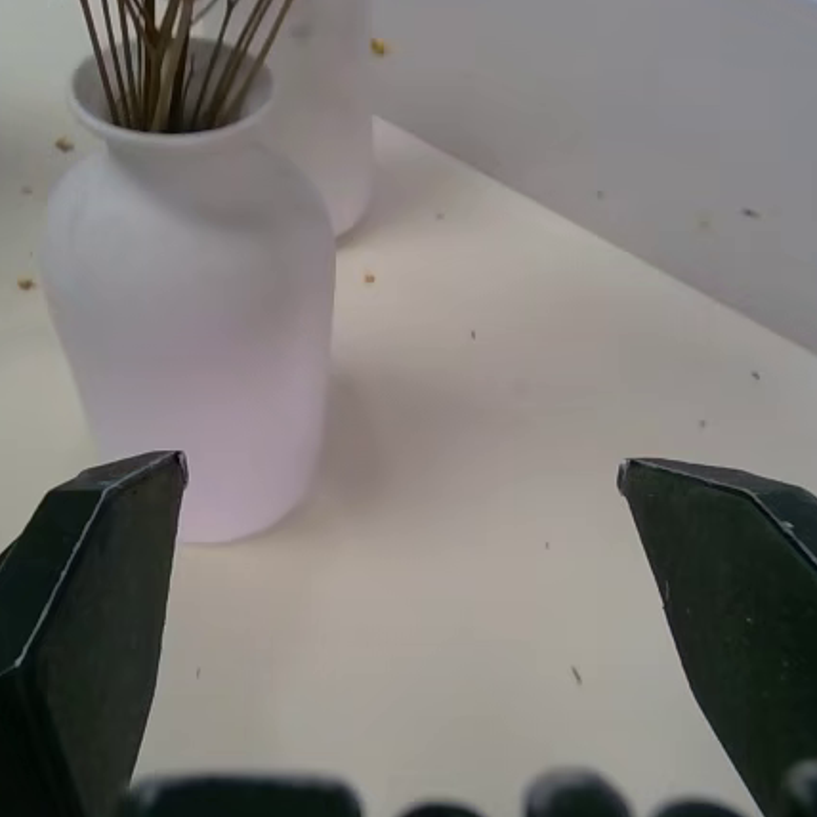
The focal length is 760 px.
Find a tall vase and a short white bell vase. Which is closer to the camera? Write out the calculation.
Tall vase: pixel (321, 37), depth ≈ 28.0 cm
Short white bell vase: pixel (189, 251), depth ≈ 18.0 cm
Depths: 18.0 < 28.0
Closer: short white bell vase
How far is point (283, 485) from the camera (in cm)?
25.2
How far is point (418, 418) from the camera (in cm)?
30.4
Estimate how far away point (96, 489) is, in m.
0.077
